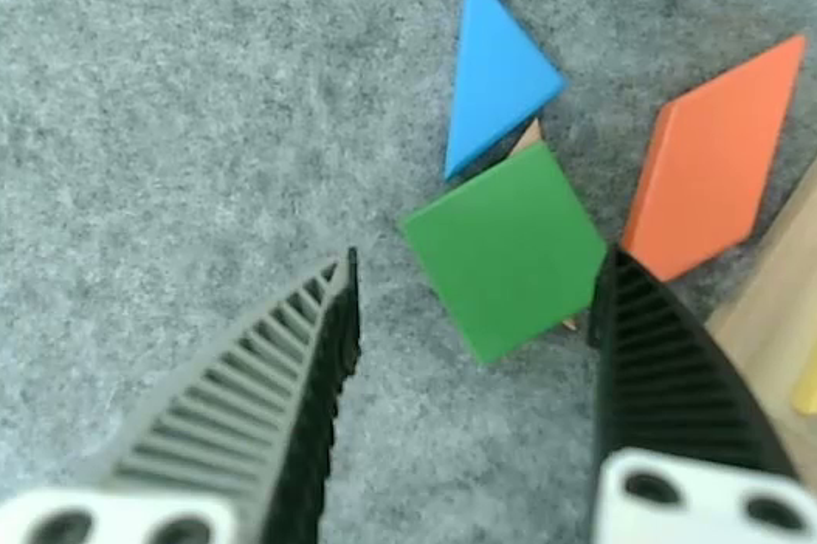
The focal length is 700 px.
The distance between the camera and the green square at (507, 245) comes out to 134 mm.
The estimated length of the orange parallelogram at (710, 160) is 44 mm.
The width of the orange parallelogram at (710, 160) is 24 mm.
